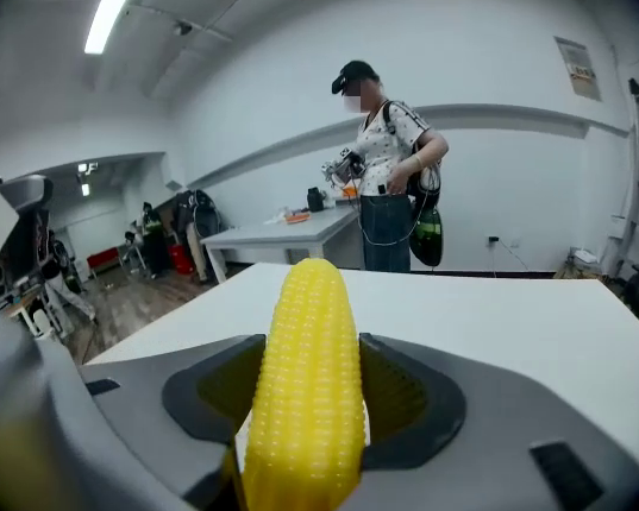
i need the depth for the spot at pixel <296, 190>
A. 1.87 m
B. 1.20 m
A. 1.87 m
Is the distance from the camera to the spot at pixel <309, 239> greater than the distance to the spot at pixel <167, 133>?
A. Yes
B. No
B. No
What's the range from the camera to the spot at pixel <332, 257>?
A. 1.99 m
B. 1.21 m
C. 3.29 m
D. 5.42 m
A. 1.99 m
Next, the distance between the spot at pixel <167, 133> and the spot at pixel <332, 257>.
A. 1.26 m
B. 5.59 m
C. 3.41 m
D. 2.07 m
C. 3.41 m
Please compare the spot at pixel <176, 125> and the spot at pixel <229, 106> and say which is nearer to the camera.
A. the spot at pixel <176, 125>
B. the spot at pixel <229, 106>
B. the spot at pixel <229, 106>
